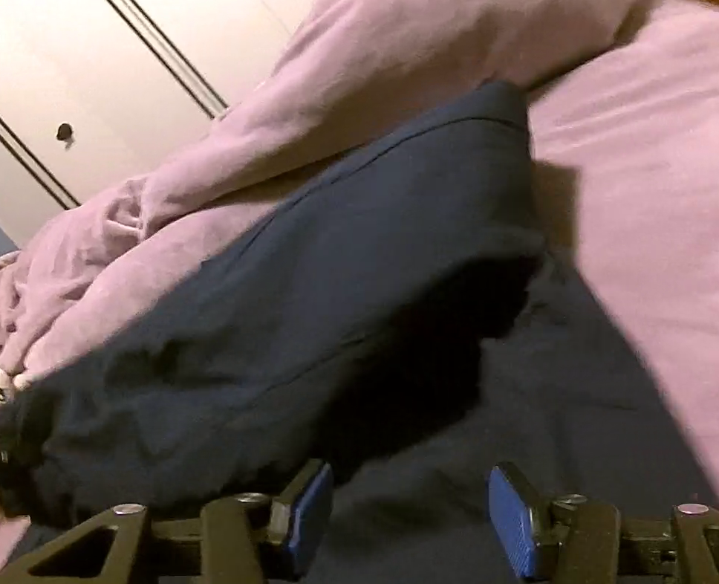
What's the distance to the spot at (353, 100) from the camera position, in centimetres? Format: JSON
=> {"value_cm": 51.0}
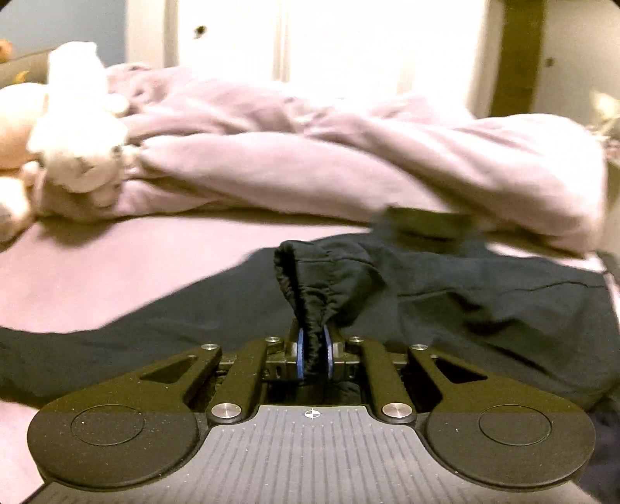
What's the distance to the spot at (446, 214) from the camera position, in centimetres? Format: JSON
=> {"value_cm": 41.6}
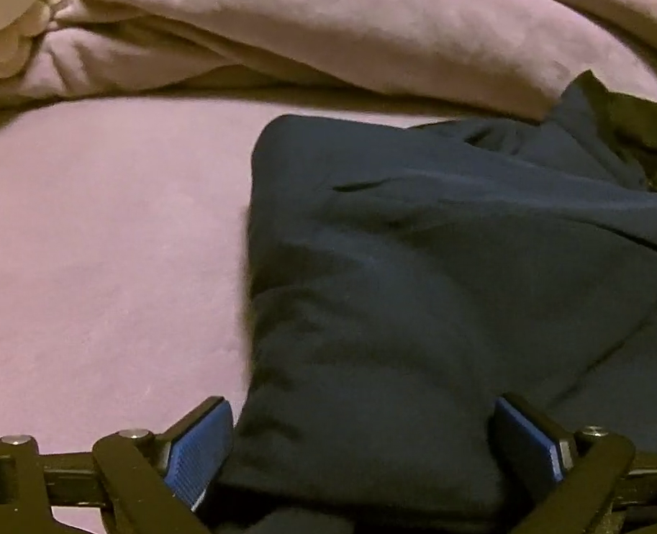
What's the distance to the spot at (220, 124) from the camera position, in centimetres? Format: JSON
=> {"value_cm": 38.7}
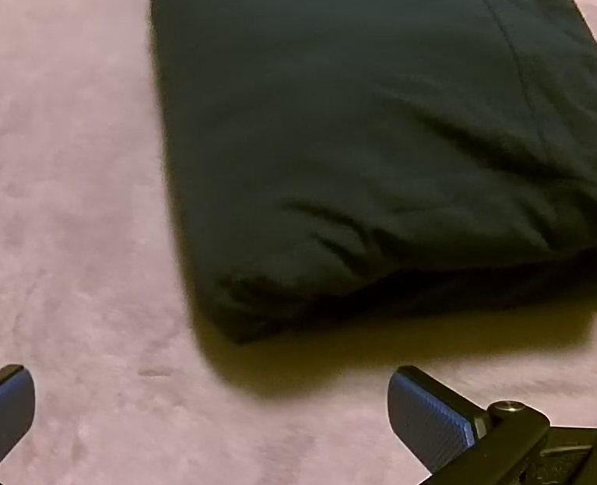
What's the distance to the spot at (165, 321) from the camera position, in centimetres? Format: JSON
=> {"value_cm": 28.2}
